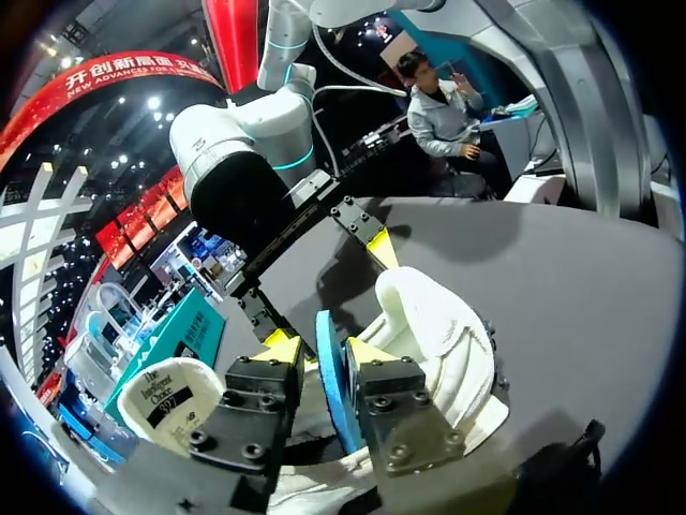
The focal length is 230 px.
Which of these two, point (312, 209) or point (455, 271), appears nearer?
point (312, 209)

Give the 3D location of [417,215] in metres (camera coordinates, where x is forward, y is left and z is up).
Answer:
(0.422, -0.162, 0.082)

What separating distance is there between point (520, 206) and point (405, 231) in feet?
0.703

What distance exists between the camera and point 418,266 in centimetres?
29.8

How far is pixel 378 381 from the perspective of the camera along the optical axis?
0.071 m

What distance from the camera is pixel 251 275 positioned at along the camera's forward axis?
0.623 ft

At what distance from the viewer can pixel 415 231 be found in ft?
1.247

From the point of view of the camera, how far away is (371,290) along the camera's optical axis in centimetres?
32.5

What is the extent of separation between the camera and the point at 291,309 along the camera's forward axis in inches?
17.06

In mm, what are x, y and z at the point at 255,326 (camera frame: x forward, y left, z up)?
(164, 62, -55)

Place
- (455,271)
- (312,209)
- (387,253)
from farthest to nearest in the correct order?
(455,271) > (312,209) > (387,253)

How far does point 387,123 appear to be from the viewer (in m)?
2.373

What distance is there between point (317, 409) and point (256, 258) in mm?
131

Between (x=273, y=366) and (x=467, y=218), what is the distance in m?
0.336

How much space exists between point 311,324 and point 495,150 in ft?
4.757

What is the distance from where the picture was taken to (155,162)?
4006mm

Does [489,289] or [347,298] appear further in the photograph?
[347,298]
